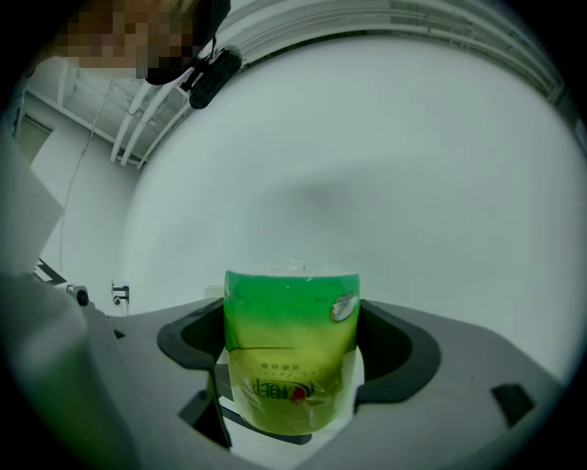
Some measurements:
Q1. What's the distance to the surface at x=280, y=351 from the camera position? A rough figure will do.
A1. 7 cm

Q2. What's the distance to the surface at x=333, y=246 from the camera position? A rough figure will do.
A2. 17 cm

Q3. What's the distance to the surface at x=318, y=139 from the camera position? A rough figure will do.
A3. 22 cm

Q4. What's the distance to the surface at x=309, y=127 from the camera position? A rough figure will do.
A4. 23 cm

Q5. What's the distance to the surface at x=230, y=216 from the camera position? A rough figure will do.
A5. 25 cm

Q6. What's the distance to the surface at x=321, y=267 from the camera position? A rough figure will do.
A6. 17 cm

